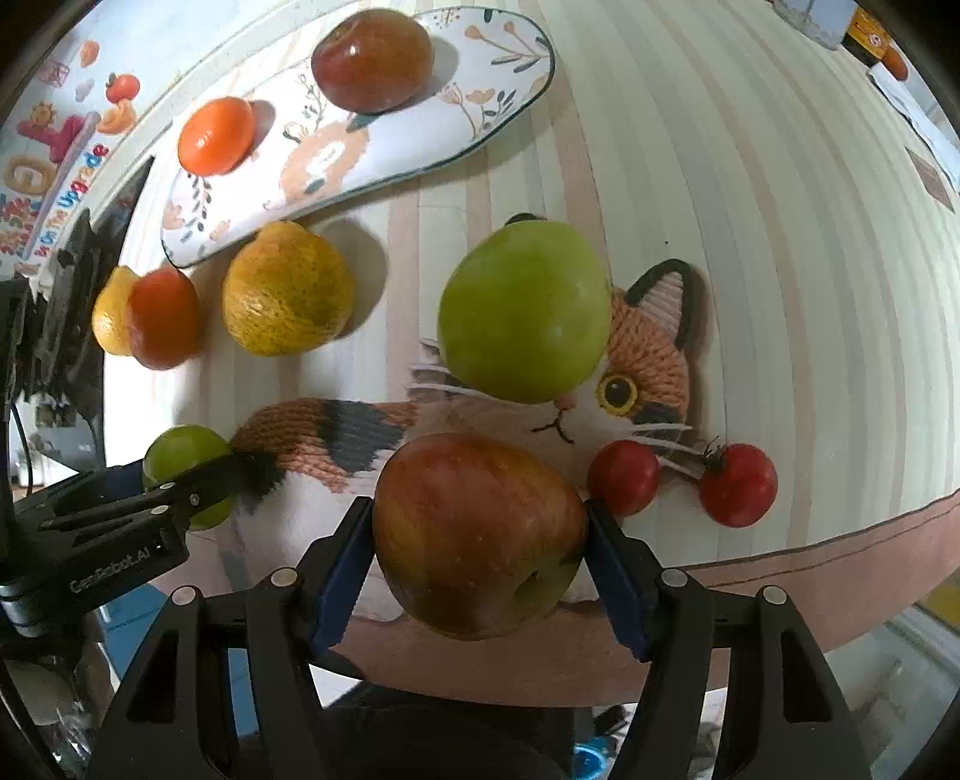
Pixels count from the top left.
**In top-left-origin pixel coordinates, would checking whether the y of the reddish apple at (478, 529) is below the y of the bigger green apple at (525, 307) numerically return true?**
no

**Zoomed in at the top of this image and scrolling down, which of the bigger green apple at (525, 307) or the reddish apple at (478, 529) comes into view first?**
the bigger green apple

